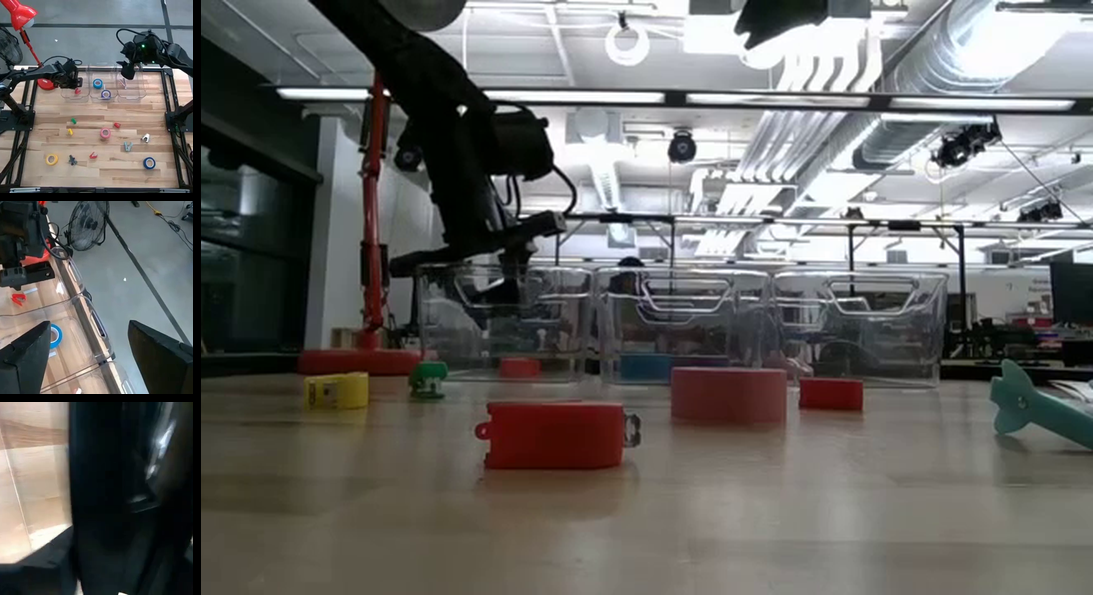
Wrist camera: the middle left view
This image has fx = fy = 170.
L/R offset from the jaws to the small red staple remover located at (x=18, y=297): Left by 18.1 centimeters
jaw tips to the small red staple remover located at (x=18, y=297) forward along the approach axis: 38.2 centimeters
